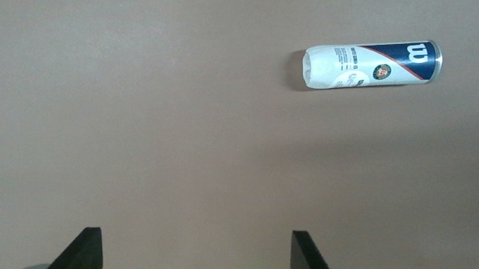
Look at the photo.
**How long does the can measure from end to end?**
close to 0.226 metres

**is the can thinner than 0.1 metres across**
yes

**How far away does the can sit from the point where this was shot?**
Maybe 0.530 metres.

